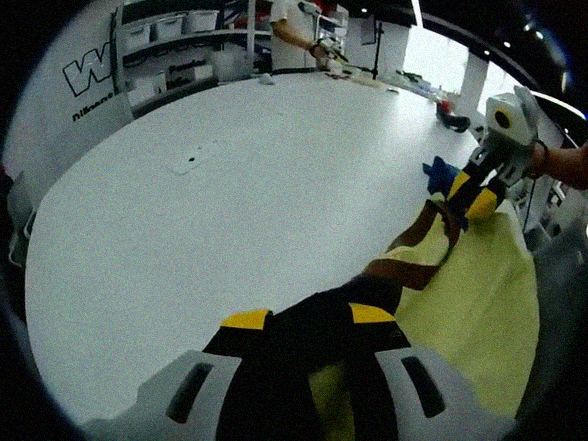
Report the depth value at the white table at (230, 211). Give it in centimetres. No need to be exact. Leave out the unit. 18
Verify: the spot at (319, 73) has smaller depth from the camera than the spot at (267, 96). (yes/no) no
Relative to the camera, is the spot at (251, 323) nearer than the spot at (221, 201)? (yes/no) yes
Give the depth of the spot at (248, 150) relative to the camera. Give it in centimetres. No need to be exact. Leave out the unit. 27
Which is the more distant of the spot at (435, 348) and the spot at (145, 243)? spot at (145, 243)
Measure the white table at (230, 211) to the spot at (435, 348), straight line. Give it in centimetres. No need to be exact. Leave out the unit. 22
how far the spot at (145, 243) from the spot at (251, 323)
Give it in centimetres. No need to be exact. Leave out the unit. 15
